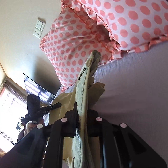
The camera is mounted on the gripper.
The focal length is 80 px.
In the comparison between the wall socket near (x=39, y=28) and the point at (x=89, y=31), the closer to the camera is the point at (x=89, y=31).
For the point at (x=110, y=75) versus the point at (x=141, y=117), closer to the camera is the point at (x=141, y=117).
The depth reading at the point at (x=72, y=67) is 0.412 metres.
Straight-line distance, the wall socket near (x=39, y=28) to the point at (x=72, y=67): 0.418 metres.
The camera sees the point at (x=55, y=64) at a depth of 0.513 metres.
